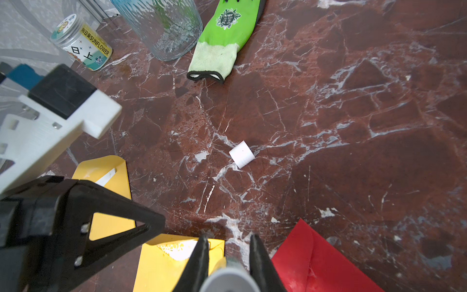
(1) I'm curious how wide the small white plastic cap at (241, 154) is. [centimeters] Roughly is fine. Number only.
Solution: 2
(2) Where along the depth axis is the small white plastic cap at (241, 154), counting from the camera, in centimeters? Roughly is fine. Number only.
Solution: 19
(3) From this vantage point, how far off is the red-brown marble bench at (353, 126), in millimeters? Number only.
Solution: 180
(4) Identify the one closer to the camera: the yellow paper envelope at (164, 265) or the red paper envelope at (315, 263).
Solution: red paper envelope
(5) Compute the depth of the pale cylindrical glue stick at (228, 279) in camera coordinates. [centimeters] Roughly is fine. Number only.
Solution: 7
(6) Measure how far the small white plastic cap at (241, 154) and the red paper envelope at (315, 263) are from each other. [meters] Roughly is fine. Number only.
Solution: 0.12
